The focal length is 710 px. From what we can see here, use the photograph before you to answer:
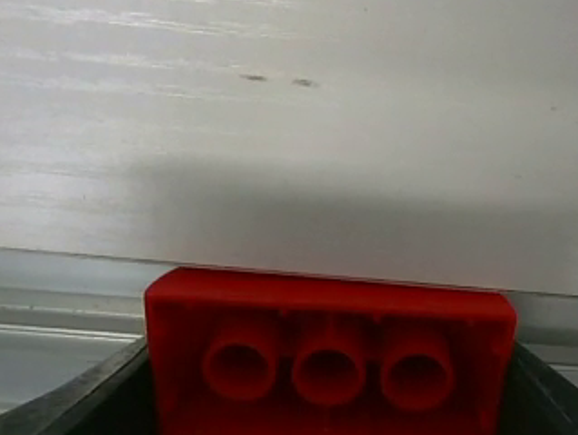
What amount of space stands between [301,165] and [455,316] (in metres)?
0.04

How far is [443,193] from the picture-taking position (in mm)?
116

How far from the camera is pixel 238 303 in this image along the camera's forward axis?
11.9cm

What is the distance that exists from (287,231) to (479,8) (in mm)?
47

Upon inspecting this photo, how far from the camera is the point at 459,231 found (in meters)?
0.12

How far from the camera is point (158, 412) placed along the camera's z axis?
132mm

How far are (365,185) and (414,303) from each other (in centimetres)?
2.1

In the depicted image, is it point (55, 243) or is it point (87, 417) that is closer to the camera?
point (87, 417)

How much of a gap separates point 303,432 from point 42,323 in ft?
0.18

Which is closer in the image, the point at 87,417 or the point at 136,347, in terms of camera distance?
the point at 87,417

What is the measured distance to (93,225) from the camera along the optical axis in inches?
4.96

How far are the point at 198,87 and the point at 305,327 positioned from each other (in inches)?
1.69

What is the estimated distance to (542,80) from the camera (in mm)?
107

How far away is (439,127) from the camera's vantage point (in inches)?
4.41

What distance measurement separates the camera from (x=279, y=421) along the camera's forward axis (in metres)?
0.13

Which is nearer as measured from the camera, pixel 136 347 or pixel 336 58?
pixel 336 58

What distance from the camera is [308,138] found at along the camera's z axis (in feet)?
0.38

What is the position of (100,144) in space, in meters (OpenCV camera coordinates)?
(-0.030, -0.012, 0.120)

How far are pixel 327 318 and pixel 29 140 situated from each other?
0.06 meters

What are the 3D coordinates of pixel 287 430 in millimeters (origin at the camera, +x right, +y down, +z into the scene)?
(0, 39, 128)

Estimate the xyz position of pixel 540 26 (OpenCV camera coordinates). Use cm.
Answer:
(3.7, -2.8, 10.4)
